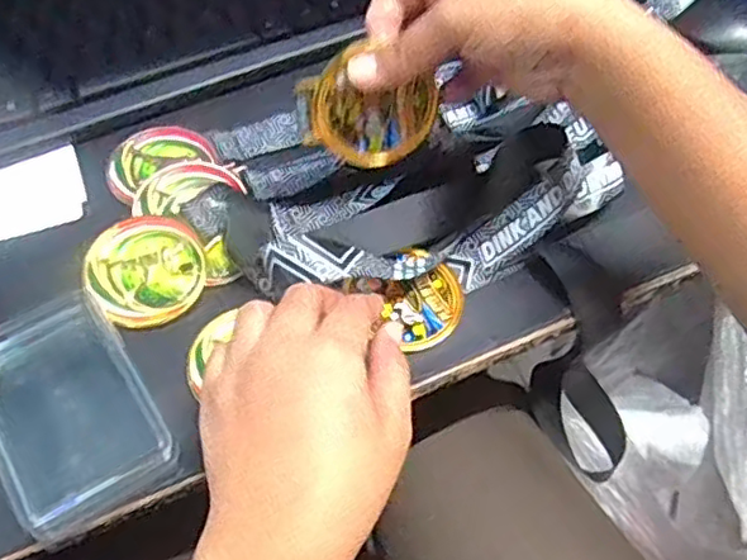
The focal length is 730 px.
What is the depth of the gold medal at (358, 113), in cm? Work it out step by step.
Edge pixels: (296, 93), (439, 93)
Physical span ≈ 7.3 cm
Span in pixels = 439 - 296 = 143 px
Distance = focal length × physical span / span in pixels = 730 × 7.3 / 143 = 37.3 cm
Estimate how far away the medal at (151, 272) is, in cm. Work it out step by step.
Edge pixels: (81, 272), (206, 272)
Physical span ≈ 6.6 cm
Span in pixels = 206 - 81 = 125 px
Distance = focal length × physical span / span in pixels = 730 × 6.6 / 125 = 38.5 cm
